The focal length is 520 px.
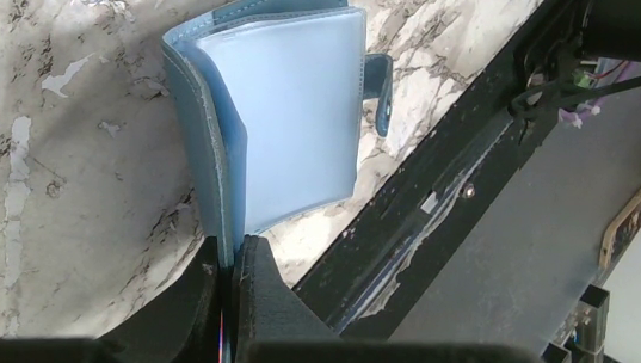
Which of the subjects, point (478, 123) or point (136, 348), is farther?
point (478, 123)

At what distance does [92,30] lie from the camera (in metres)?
0.169

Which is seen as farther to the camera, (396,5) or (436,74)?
(436,74)

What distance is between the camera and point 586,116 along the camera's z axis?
1.726 feet

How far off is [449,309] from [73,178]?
364 millimetres

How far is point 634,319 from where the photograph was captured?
2284 mm

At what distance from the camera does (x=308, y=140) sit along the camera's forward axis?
0.208m

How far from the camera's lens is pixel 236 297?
100 mm

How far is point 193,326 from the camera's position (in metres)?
0.081

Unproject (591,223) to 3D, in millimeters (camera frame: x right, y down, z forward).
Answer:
(334, 53, 684)

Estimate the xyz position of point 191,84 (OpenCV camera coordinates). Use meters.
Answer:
(-0.037, -0.028, 0.146)

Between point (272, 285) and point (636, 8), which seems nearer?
point (272, 285)

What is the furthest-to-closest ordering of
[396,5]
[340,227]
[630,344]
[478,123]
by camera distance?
[630,344], [478,123], [340,227], [396,5]

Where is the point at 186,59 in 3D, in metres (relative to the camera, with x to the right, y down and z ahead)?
(-0.041, -0.038, 0.155)

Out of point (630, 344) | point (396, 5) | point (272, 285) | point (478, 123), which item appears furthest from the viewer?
point (630, 344)

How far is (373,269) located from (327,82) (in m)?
0.183

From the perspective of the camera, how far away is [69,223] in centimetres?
18.5

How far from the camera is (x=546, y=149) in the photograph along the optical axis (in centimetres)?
49.2

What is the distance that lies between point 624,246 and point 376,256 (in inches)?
24.76

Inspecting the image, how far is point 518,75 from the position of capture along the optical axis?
0.407m

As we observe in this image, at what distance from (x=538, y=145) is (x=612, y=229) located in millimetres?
353

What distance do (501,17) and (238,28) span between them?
252 mm

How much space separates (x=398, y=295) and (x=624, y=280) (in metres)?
2.333
